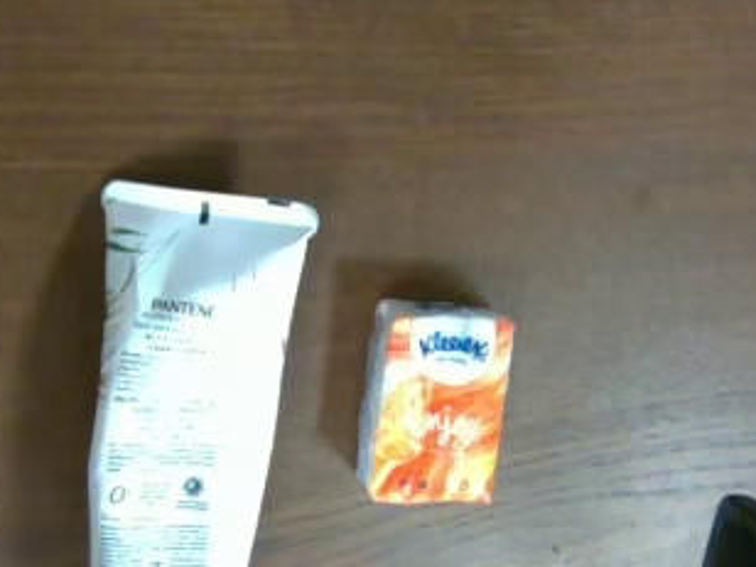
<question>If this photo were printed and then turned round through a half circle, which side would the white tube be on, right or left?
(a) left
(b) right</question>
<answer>b</answer>
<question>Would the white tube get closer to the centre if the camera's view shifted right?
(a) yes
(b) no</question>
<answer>b</answer>
